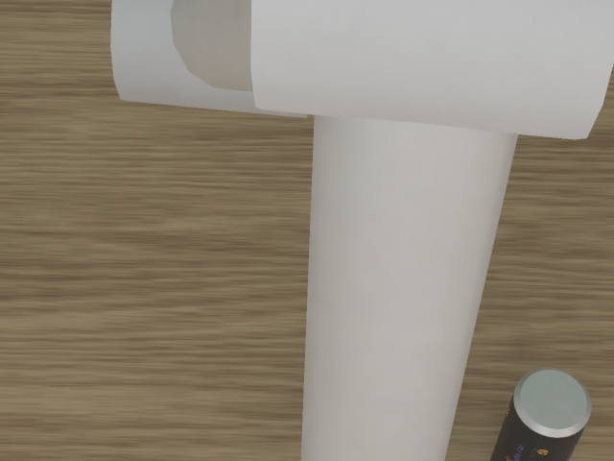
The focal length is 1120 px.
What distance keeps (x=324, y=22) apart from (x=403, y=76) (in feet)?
0.09

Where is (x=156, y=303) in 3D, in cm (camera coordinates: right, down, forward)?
(-12.9, 6.2, 95.9)

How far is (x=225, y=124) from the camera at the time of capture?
42.41 inches

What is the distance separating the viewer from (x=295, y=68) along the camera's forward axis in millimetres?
324

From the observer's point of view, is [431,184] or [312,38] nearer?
[312,38]

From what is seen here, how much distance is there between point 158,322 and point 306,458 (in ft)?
1.38

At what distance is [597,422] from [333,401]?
1.568 ft

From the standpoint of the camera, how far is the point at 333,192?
39.2 cm

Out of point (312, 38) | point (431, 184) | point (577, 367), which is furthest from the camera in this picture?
point (577, 367)

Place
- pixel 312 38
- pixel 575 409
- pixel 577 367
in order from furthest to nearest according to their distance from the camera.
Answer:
pixel 577 367
pixel 575 409
pixel 312 38

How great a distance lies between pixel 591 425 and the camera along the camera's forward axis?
2.942 feet

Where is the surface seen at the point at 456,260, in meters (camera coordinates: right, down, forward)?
(0.054, 0.011, 0.405)

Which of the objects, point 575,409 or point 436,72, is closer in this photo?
point 436,72

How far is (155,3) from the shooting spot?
22.60 inches

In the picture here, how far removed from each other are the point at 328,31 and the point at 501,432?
0.55m

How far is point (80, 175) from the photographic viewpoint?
103.9cm

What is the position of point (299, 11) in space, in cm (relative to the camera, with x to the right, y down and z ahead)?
(-0.2, -6.1, 31.1)

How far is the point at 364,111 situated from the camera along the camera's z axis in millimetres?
341

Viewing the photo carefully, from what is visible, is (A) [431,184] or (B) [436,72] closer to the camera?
(B) [436,72]

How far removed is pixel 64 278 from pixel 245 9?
0.58 metres

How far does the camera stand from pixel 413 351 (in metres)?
0.44

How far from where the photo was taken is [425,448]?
507 mm

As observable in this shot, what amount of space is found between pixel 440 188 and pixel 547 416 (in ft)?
1.39
